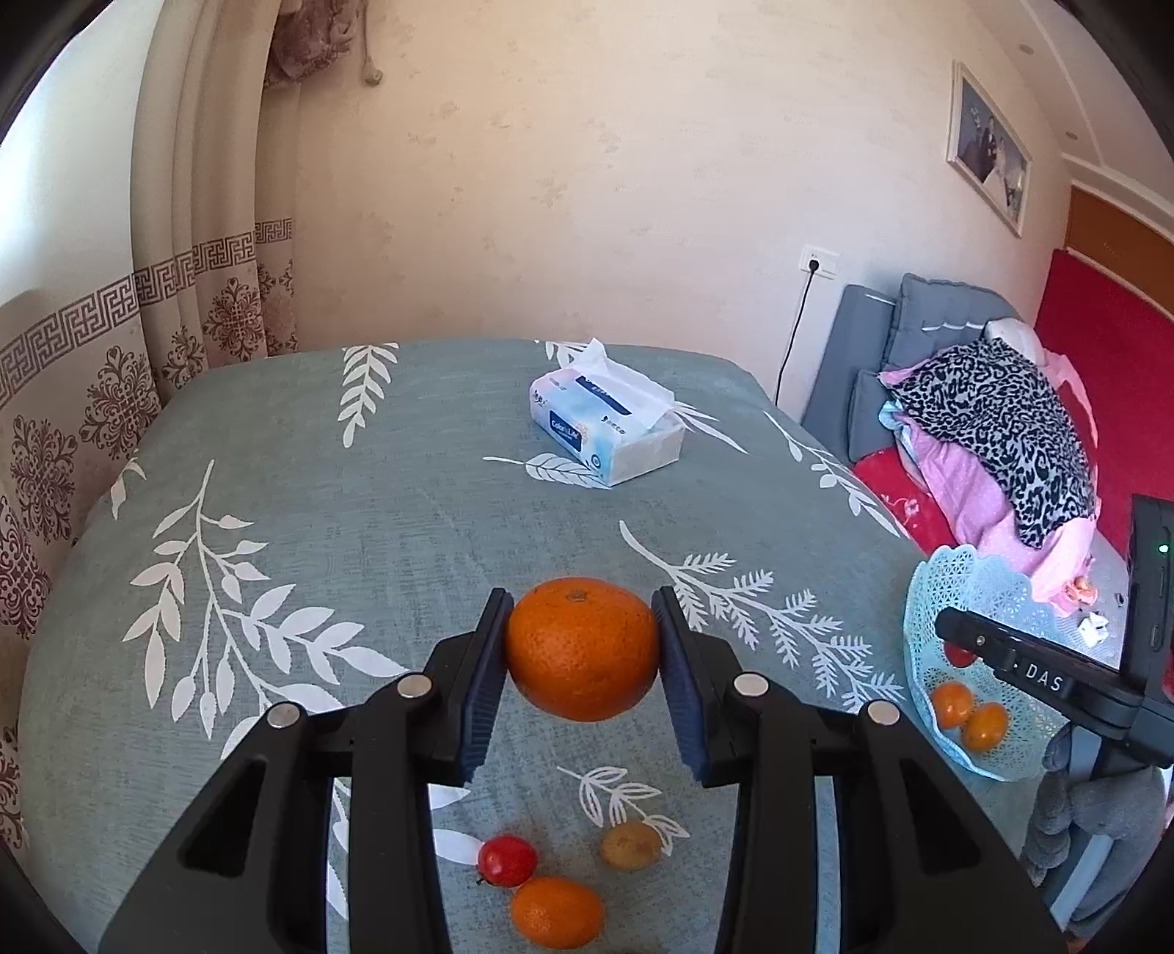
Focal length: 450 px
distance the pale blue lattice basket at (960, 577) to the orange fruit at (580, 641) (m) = 0.395
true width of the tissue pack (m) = 0.080
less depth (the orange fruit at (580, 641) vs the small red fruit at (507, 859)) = orange fruit
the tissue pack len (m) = 0.148
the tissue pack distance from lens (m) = 0.398
